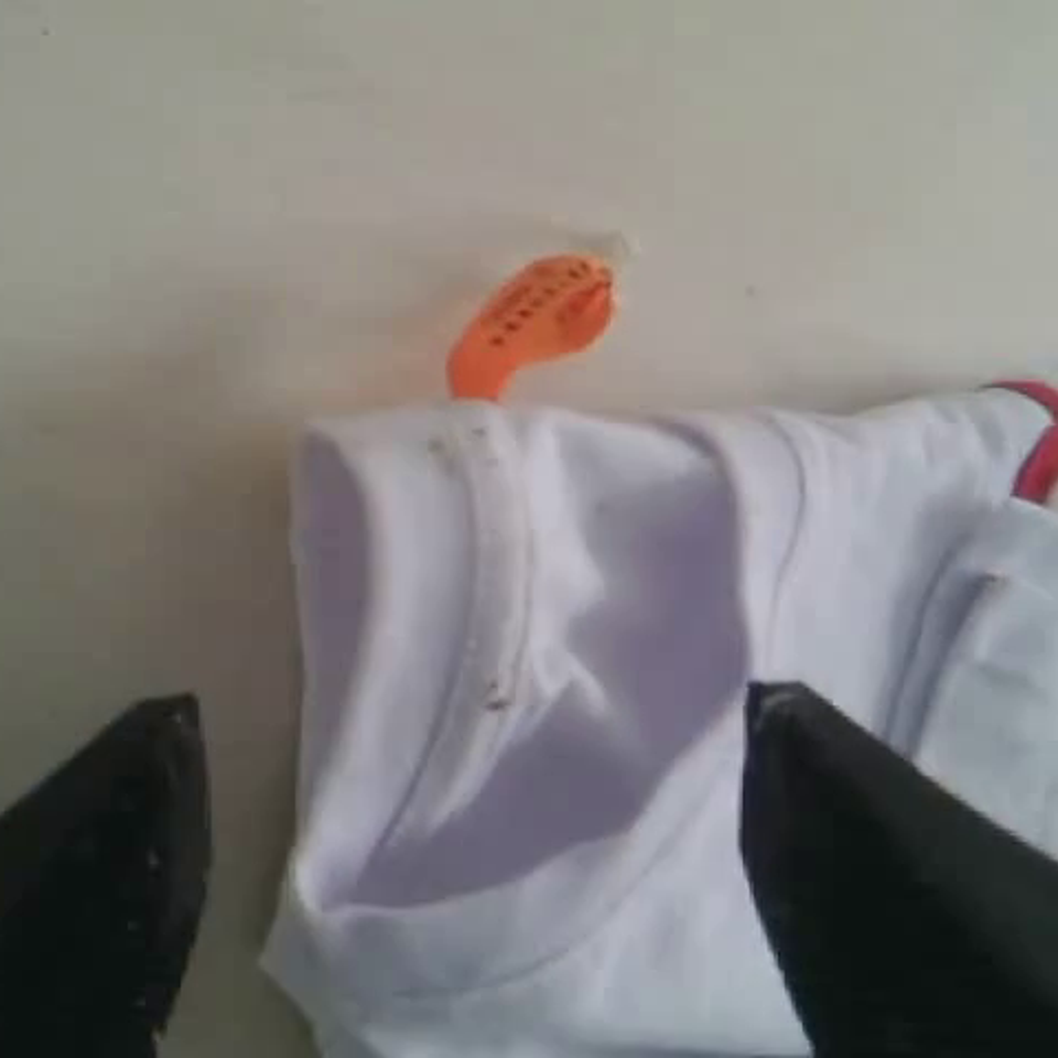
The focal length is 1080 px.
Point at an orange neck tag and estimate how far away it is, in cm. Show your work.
Location: (530, 320)
Endpoints: (512, 277), (557, 357)
Span in the image = sqrt((557 - 512)^2 + (357 - 277)^2) = 92 px
True span ≈ 1.6 cm
Depth = focal length * true span / span in the image = 1080 * 1.6 / 92 = 18.8 cm
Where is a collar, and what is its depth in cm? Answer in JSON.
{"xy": [497, 554], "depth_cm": 14.8}
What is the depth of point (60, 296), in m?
0.163
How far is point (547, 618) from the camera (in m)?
0.156
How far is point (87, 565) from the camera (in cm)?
16.1
